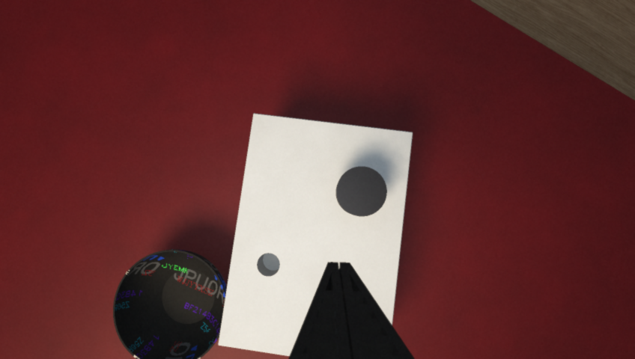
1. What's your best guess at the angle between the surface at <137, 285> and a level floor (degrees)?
59 degrees
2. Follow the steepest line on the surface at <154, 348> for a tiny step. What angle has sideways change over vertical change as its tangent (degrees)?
25 degrees
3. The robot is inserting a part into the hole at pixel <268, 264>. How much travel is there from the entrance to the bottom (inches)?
0.8 inches
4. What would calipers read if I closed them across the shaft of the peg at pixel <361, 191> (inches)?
1.3 inches
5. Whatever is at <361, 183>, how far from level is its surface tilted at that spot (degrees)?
0 degrees
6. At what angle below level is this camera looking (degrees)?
85 degrees
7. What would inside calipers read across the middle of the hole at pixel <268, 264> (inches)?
0.7 inches
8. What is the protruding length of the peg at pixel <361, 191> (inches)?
0.8 inches
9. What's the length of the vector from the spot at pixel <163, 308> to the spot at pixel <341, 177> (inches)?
8.2 inches
